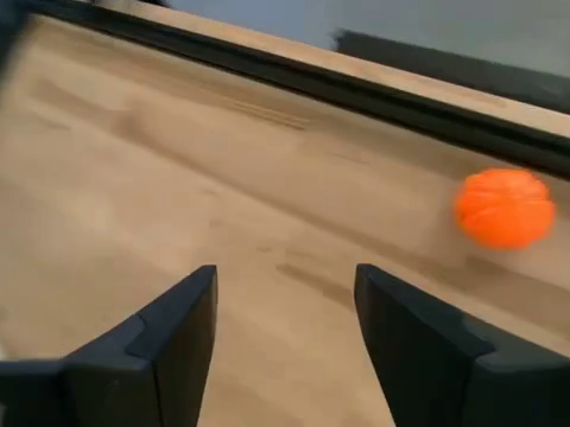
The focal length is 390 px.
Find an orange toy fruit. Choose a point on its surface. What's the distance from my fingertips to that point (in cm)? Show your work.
Where the fingertips would meet: pixel (291, 282), depth ≈ 10.9 cm
Orange toy fruit: pixel (504, 205), depth ≈ 23.4 cm
Forward = object depth − fingertip depth = 23.4 − 10.9 = 12.5 cm
Right of the fingertips ≈ 14.3 cm
Down from the fingertips ≈ -2.5 cm
Distance = √(forward² + right² + down²) = √(12.5² + 14.3² + (-2.5)²) = 19.2 cm
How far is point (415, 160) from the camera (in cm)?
29.0
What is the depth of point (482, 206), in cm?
24.0
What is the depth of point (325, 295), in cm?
29.1
